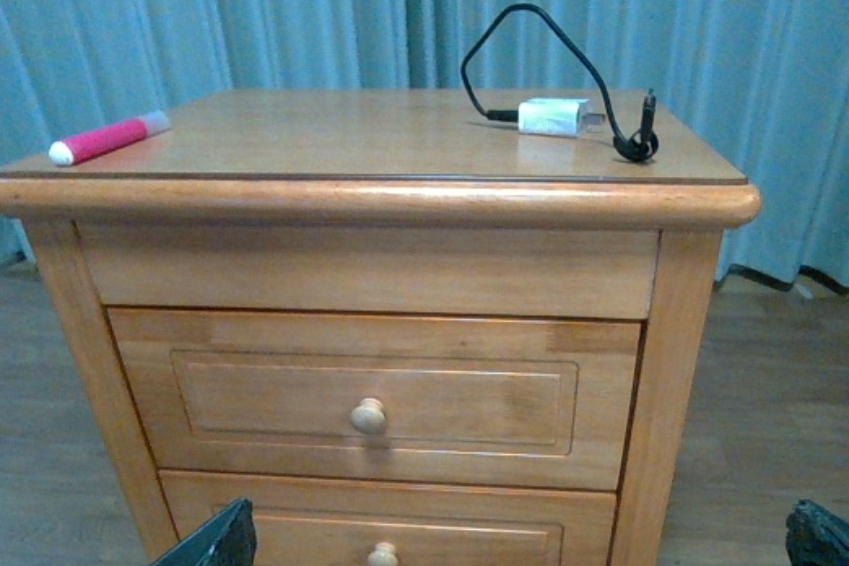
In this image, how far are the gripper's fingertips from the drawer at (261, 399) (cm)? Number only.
40.9
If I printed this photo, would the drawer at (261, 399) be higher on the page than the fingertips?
yes
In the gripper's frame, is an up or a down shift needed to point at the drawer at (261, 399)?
down
